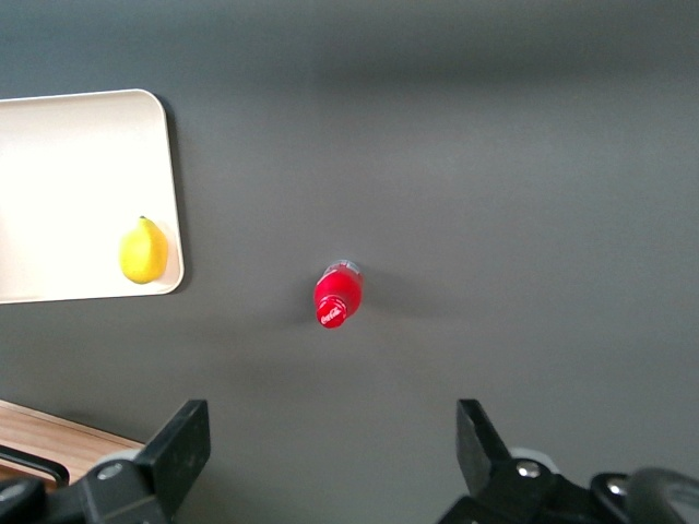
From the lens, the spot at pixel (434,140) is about 53.5 cm away.
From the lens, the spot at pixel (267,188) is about 54.8 cm away.
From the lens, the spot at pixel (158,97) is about 53.5 cm away.
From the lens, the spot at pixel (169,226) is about 55.6 cm away.
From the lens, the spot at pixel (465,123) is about 53.0 cm away.
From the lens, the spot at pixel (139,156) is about 54.5 cm away.
